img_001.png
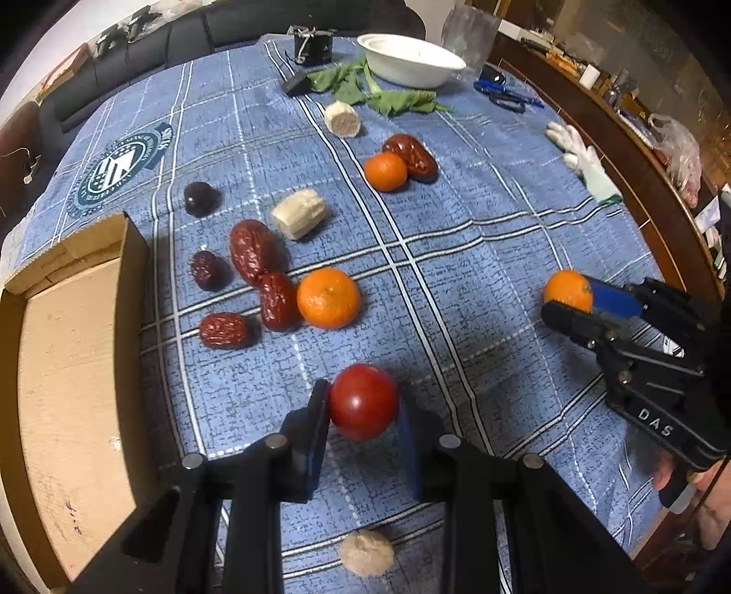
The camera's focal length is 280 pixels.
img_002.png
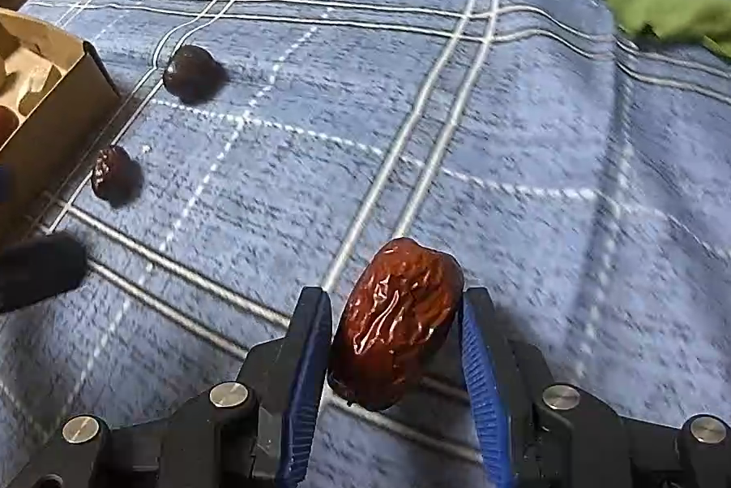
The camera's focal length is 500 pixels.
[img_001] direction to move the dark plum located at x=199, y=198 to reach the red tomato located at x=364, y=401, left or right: right
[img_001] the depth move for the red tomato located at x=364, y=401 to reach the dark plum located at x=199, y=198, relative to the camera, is farther
